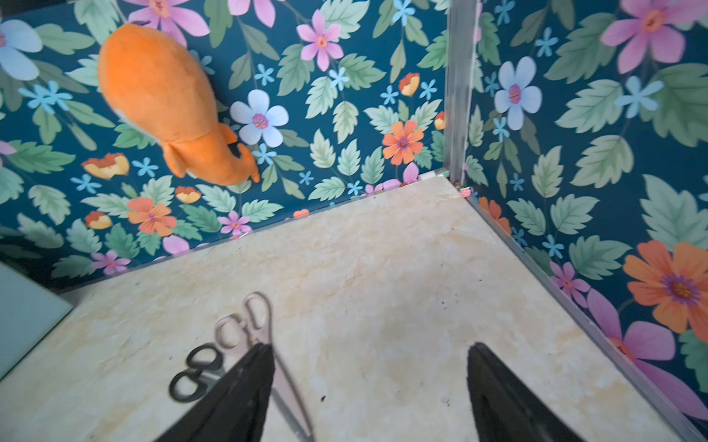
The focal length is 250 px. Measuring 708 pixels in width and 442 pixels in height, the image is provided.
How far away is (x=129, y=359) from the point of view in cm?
34.2

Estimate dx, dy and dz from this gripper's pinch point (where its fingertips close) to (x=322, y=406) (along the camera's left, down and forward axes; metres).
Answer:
(0.040, 0.135, 0.166)

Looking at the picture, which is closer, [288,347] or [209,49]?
[288,347]

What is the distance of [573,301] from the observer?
0.338 meters

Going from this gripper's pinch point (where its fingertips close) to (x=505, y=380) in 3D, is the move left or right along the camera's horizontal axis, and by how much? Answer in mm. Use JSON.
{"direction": "right", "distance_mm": 39}

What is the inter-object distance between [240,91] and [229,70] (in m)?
0.028

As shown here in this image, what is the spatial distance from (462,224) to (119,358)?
542mm

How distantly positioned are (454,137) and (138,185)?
574 millimetres

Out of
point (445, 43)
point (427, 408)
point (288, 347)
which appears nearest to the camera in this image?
point (427, 408)

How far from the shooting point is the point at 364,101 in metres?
0.425

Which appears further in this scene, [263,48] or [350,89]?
[350,89]

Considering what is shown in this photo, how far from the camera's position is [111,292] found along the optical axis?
0.450m

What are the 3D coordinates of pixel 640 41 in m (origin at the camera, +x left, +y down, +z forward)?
(-0.240, -0.140, 0.210)

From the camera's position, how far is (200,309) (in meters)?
0.382

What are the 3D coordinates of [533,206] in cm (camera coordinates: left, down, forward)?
(-26.4, -1.5, 37.7)

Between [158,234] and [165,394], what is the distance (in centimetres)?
29.2

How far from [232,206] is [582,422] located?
0.552 m

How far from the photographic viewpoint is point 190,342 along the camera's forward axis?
1.126 feet

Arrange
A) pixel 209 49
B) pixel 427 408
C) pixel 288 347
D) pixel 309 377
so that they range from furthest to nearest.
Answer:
pixel 209 49 > pixel 288 347 > pixel 309 377 > pixel 427 408

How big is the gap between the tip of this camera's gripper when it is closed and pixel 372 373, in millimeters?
215

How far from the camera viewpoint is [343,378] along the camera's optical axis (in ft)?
0.919

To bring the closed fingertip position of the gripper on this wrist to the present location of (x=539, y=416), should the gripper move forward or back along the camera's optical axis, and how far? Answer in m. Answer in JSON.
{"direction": "back", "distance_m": 0.040}

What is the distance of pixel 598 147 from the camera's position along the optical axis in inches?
10.67

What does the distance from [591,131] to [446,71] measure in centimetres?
23.6

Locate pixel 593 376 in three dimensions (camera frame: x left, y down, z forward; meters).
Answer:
(-0.230, 0.146, 0.243)

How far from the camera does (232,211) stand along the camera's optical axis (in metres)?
0.489

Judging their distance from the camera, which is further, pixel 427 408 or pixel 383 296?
pixel 383 296
